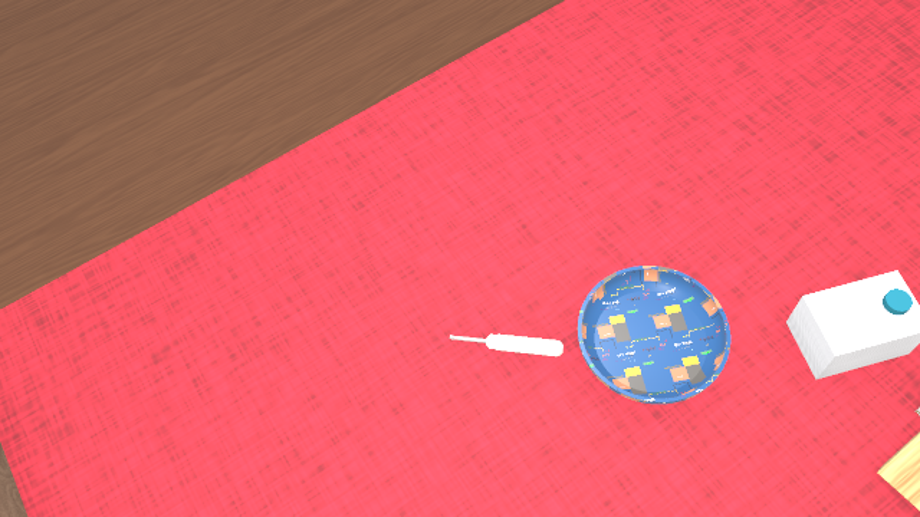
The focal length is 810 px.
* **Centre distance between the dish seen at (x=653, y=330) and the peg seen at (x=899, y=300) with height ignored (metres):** 0.204 m
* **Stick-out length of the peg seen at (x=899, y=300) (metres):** 0.008 m
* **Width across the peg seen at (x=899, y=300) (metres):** 0.022 m
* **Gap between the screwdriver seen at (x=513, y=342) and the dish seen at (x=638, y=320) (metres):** 0.015 m
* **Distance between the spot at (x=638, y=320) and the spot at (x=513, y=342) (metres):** 0.122 m
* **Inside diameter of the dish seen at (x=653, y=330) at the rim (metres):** 0.130 m
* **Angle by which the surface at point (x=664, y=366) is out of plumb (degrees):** 90 degrees
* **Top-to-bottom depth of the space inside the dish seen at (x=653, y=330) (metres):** 0.021 m
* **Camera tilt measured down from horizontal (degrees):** 60 degrees
